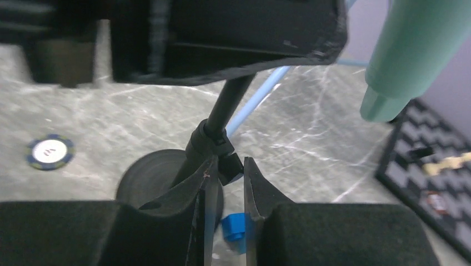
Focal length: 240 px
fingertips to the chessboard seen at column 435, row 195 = 440 mm.
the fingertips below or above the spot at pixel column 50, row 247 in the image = Above.
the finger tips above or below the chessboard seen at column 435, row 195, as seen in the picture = Above.
